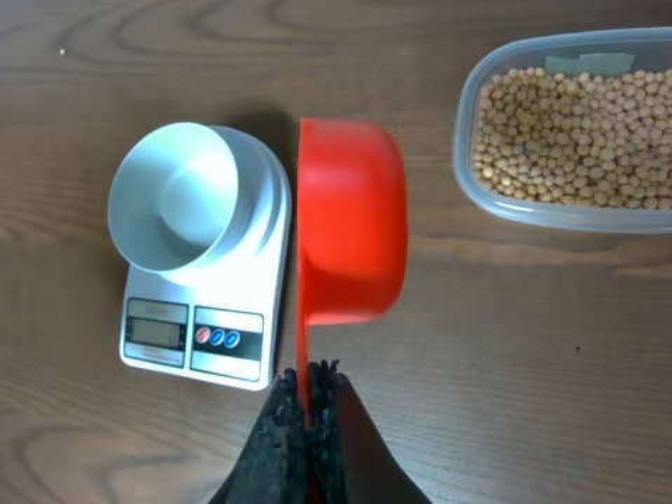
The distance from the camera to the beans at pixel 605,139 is 292 mm.
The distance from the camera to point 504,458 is 320 mm.
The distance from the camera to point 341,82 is 410 mm.
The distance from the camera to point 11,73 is 551 mm.
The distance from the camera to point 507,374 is 329 mm.
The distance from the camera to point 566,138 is 296 mm.
